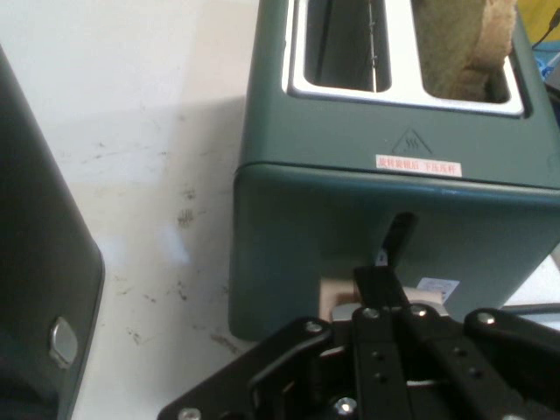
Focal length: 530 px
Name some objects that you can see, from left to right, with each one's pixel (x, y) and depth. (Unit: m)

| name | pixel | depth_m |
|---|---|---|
| dark green appliance | [52, 267] | 0.246 |
| dark green appliance | [346, 157] | 0.190 |
| bread slice | [461, 43] | 0.234 |

